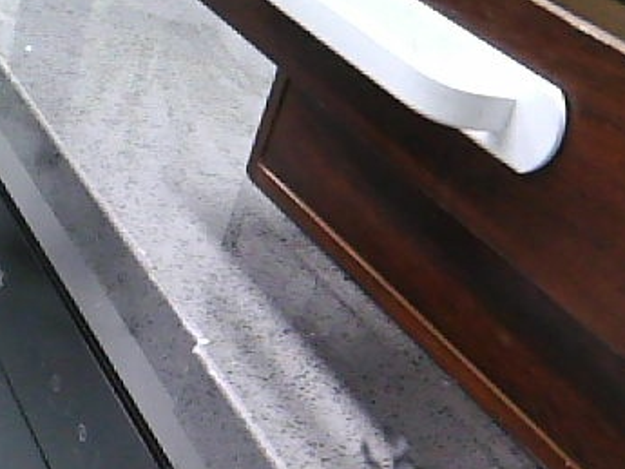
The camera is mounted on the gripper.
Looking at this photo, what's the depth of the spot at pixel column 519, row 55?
11.5 inches

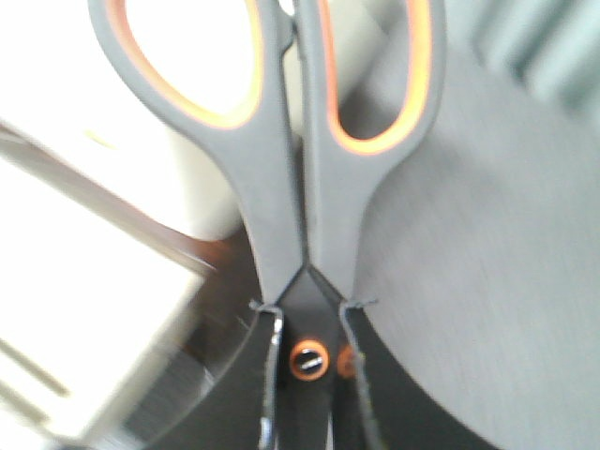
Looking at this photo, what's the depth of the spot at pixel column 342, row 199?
4.4 inches

